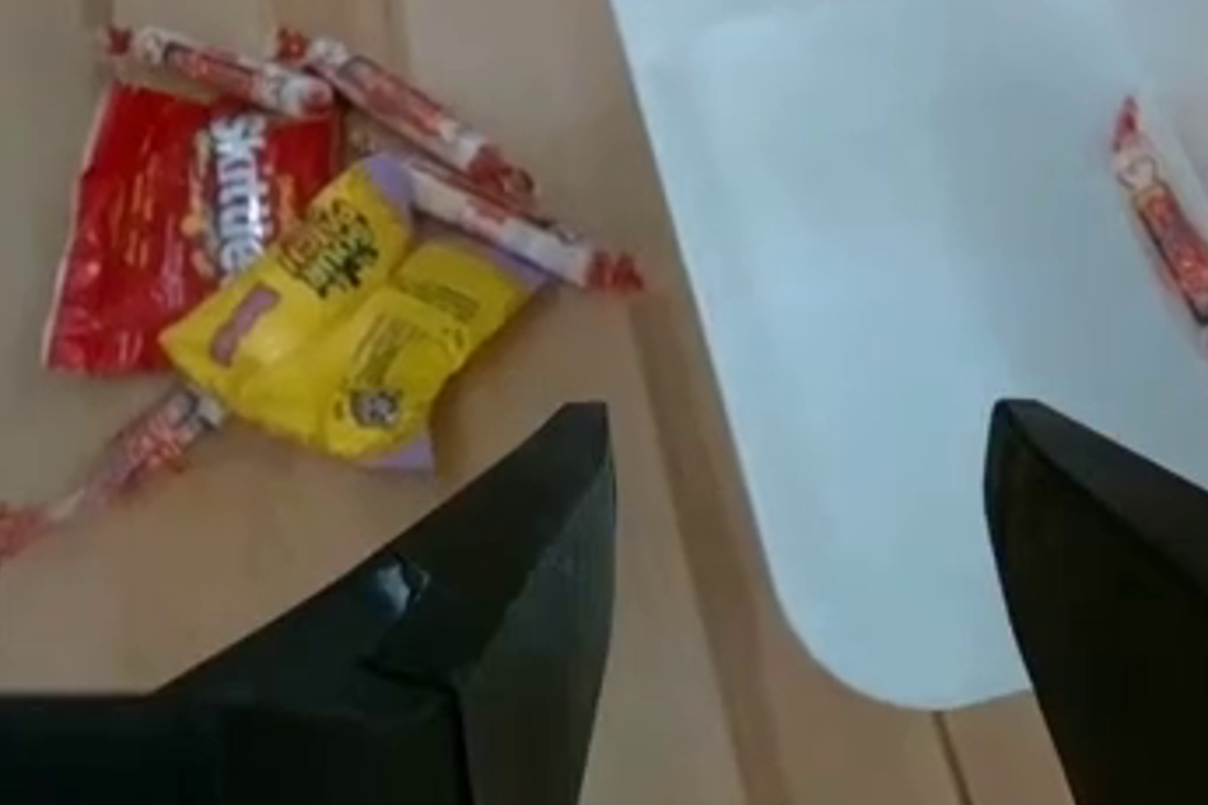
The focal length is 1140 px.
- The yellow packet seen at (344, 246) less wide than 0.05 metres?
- Yes
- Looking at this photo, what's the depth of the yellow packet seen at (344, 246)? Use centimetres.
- Somewhere near 27.7 centimetres.
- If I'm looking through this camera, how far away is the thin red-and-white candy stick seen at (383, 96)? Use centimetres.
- I'd estimate 30.9 centimetres.
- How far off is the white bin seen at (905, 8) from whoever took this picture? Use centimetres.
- About 31.4 centimetres from the camera.
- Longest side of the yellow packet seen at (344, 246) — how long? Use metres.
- Around 0.069 metres, longest side.
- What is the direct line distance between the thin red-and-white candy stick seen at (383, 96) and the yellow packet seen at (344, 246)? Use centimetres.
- 5.2 centimetres
